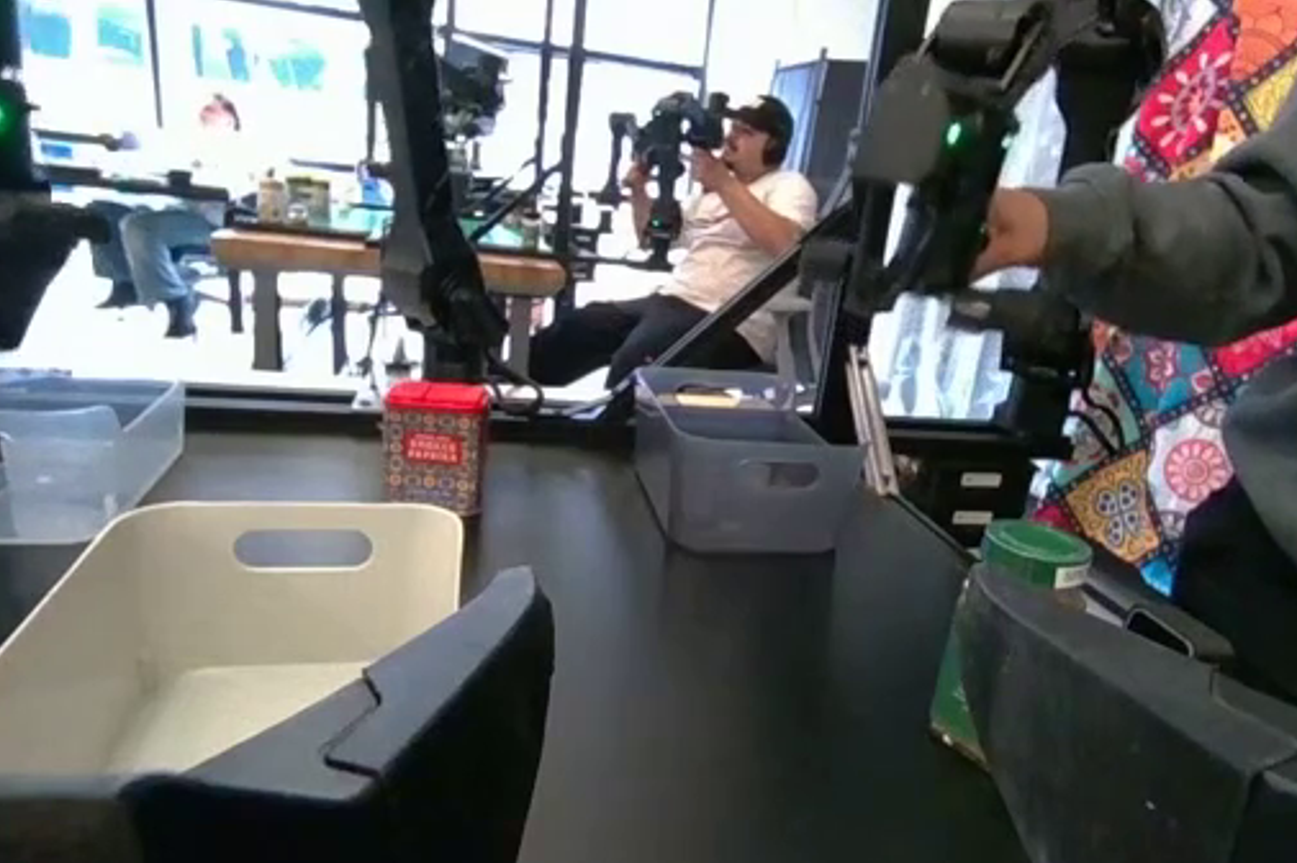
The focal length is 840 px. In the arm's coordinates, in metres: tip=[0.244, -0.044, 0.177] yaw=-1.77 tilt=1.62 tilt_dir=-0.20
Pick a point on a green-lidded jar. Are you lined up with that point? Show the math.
Green-lidded jar: at (1031, 550)
Spot straight below the gripper: below the image
Offset right in the image: about 0.151 m
Offset up in the image: about 0.232 m
Image right, in the arm's axes = (cos(yaw), sin(yaw)) = (cos(-1.77), sin(-1.77)) = (-0.198, -0.980)
Image up, in the arm's axes = (-sin(yaw), cos(yaw)) = (0.980, -0.198)
Move = offset right * image right + offset up * image up = 0.151 * (-0.198, -0.980) + 0.232 * (0.980, -0.198) = (0.197, -0.194) m
Goal = tip + move = (0.244, -0.044) + (0.197, -0.194) = (0.441, -0.238) m
Length of the move = sqrt(0.197^2 + (-0.194)^2) = 0.276 m
Lined up (within 0.02 m)? 0.276 >= 0.02, so no
